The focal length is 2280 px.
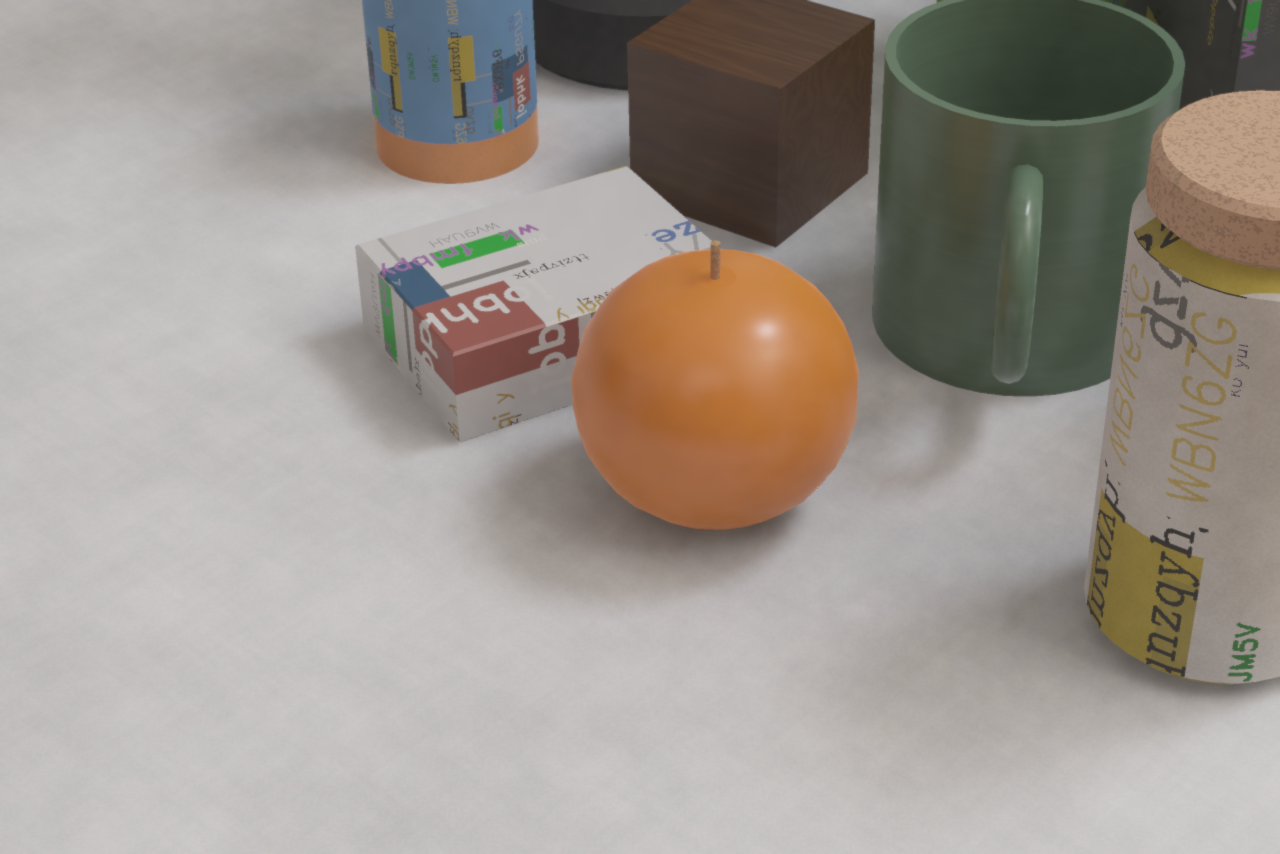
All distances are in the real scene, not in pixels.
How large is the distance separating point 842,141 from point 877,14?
13.7cm

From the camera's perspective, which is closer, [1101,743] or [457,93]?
[1101,743]

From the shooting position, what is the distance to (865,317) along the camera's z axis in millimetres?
689

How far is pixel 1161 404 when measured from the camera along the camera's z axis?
20.20 inches

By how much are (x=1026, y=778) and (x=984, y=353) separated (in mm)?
156

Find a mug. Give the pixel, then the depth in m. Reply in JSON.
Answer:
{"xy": [1014, 186], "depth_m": 0.600}

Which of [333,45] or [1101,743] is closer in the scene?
[1101,743]

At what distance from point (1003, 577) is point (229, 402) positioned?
228 mm

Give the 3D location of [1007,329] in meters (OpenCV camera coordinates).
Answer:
(0.096, -0.026, 0.599)

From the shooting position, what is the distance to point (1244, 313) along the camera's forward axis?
488 millimetres

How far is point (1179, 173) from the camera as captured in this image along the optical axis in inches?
19.25

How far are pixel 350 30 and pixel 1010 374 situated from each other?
344 millimetres

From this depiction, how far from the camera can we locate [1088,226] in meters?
0.62

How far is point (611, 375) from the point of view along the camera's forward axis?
0.57 meters

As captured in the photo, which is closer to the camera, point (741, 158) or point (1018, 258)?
point (1018, 258)

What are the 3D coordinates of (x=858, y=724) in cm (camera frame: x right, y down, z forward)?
(5.2, 7.1, 54.7)

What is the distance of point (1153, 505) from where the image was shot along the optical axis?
0.53 m

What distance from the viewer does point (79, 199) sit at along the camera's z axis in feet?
2.48
